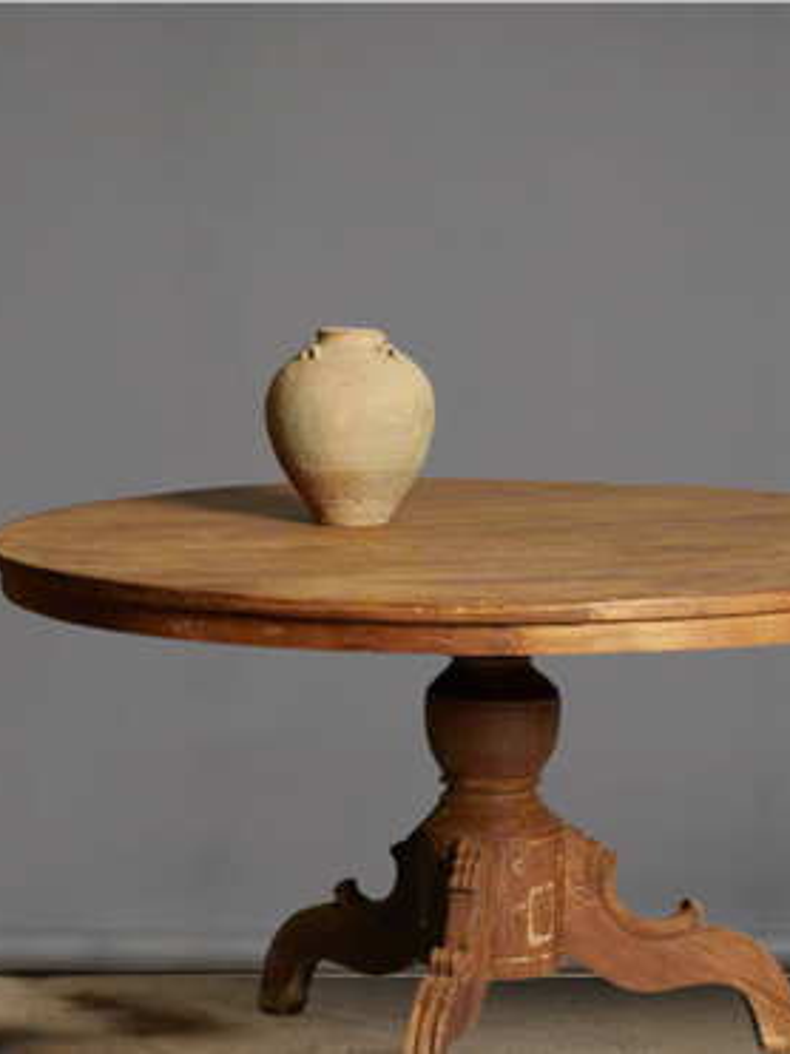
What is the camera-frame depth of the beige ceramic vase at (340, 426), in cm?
279.1
